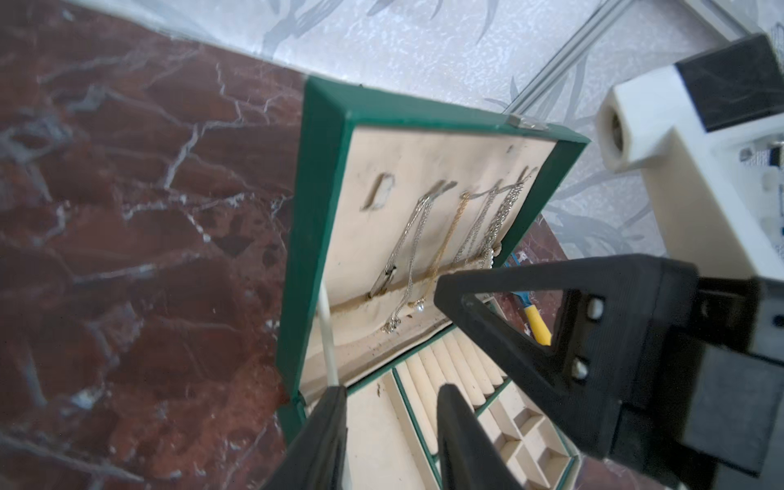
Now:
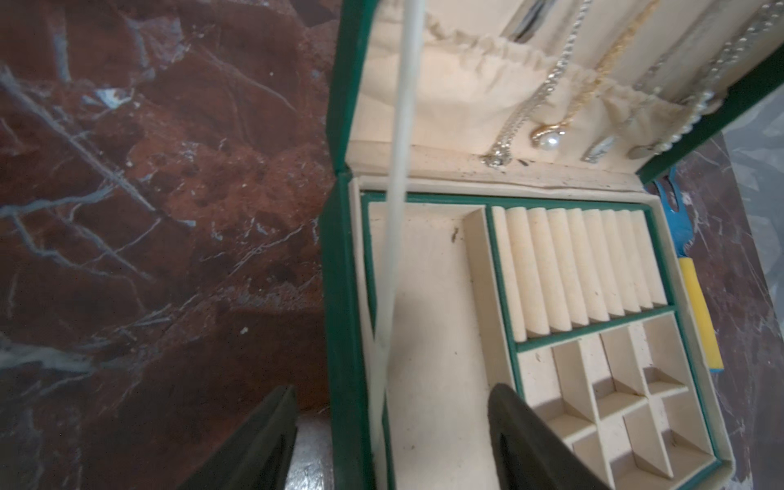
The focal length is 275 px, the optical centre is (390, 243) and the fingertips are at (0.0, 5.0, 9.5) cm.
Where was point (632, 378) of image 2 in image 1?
[511, 429]
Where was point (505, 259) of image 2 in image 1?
[412, 398]
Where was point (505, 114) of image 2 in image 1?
[388, 313]
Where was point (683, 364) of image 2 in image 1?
[535, 401]
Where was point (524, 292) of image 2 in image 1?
[430, 413]
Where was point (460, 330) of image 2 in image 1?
[398, 463]
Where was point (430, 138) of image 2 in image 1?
[347, 338]
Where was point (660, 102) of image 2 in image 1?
[470, 264]
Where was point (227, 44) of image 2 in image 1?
[173, 303]
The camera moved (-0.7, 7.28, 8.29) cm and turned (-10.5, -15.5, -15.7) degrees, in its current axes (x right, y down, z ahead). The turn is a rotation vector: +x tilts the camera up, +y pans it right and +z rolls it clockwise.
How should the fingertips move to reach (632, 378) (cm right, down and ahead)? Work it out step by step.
In image 1: (511, 429)
Lens distortion: small
Without the rotation = (511, 429) rotated by (10.5, 15.5, 15.7) degrees = (538, 417)
Parallax in x = 538 - 632 = -94 px
Pixels from centre = 538 - 390 = 148 px
Depth = (focal length * move right - pixels from centre * move ahead) / parallax = (275 * (-0.7) - 148 * 8.29) / (-94) = (-192.5 - 1226.92) / (-94) = -1419.42 / (-94) = 15.1 cm
Right of the camera: about 13.3 cm
Down from the camera: about 6.9 cm
Offset = (right, down, depth) - fingertips = (13.3, 6.9, 15.1) - (0.0, 5.0, 9.5) = (13.3, 1.9, 5.6) cm
Between the fingers? no
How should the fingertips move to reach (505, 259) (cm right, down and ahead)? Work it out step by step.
In image 1: (412, 398)
Lens distortion: small, but non-square pixels can throw off triangulation
Depth by eye: about 13.9 cm
Right of the camera = (x - centre x) * depth / focal length = (505 - 390) * 13.9 / 275 = 5.8 cm
Down from the camera = (y - centre y) * depth / focal length = (259 - 243) * 13.9 / 275 = 0.8 cm
Offset = (right, down, depth) - fingertips = (5.8, 0.8, 13.9) - (0.0, 5.0, 9.5) = (5.8, -4.2, 4.4) cm
Between the fingers? no
